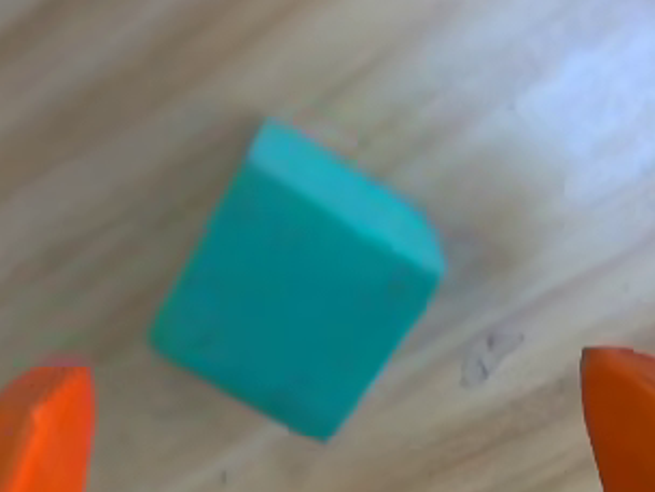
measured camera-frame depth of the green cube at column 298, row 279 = 5.8 inches
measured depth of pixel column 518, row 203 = 7.2 inches
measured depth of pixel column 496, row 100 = 7.0 inches
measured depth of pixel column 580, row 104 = 7.0 inches
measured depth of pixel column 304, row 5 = 6.8 inches
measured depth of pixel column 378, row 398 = 7.8 inches
